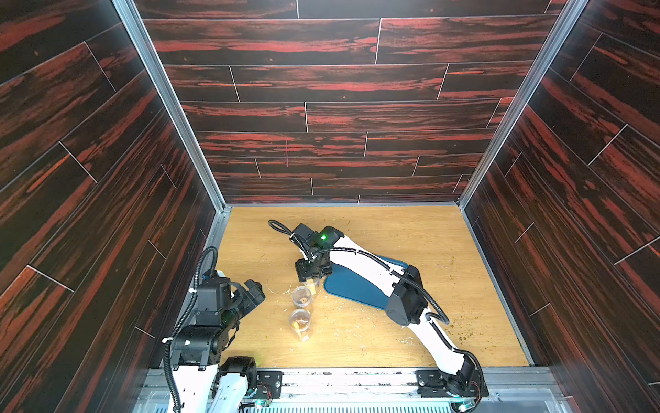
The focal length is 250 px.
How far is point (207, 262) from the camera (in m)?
1.049
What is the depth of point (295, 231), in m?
0.705
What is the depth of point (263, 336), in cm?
84.6
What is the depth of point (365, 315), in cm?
88.7
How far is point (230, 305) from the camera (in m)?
0.550
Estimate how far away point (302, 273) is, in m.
0.772
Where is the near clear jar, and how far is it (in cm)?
(300, 319), 79.1 cm
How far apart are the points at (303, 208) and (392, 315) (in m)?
0.739
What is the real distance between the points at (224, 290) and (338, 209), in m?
0.746
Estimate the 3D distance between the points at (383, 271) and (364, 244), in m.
0.497
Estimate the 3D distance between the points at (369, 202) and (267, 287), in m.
0.626
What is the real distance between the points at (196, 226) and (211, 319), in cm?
64.8
